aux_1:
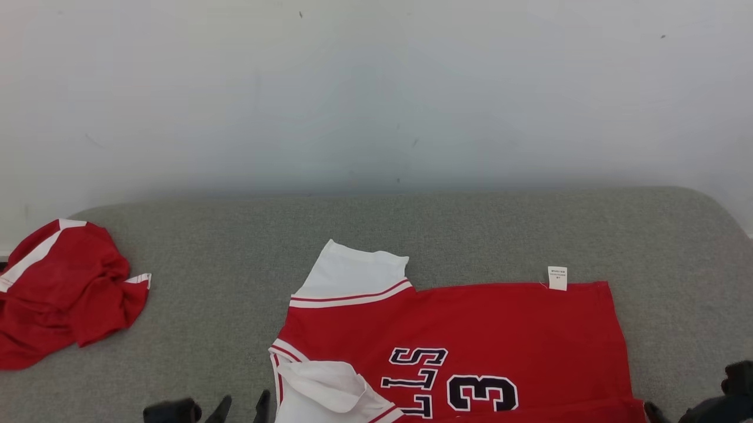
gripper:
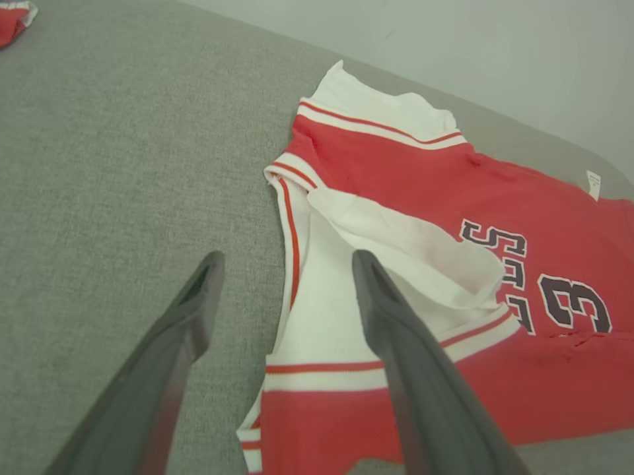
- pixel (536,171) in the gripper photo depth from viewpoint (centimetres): 36
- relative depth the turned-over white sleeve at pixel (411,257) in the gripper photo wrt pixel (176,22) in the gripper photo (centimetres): -9
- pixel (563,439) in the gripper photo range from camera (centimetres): 21
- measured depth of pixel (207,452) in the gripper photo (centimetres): 13
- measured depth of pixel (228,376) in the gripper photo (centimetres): 14
